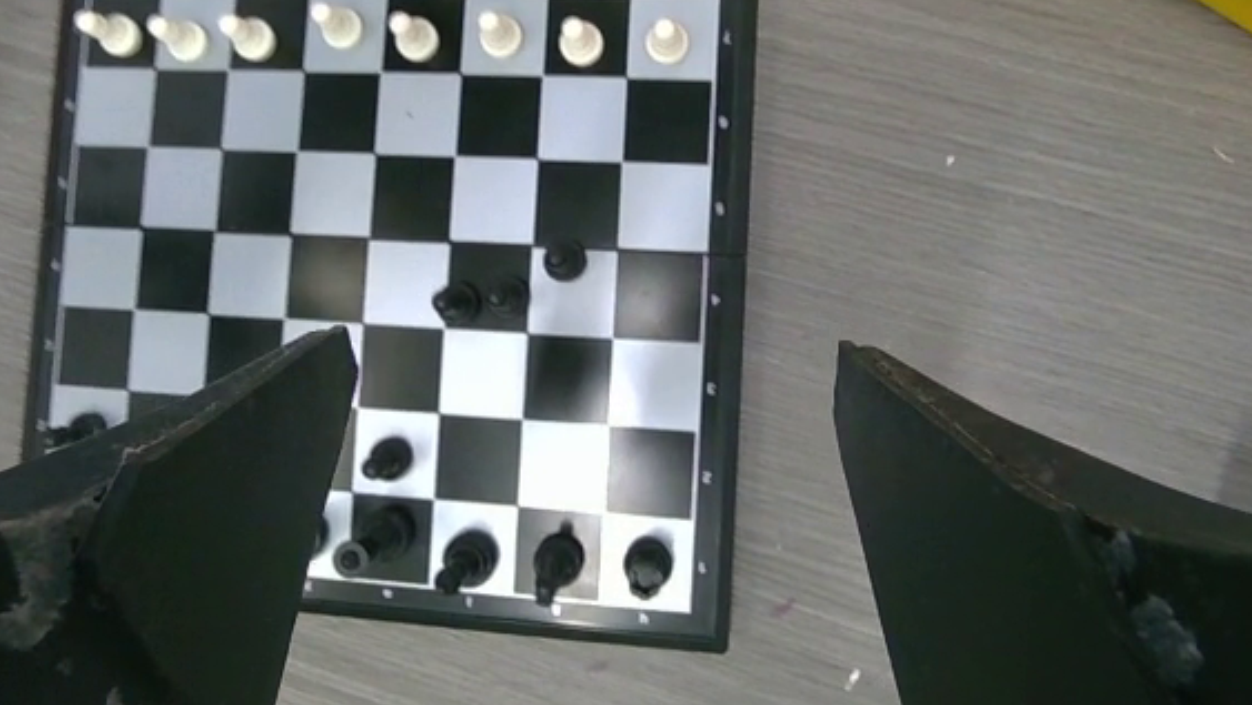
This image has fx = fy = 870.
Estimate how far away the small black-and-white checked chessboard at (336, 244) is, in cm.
34.2
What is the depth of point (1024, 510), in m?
0.08
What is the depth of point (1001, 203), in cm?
31.9
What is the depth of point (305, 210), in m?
0.33
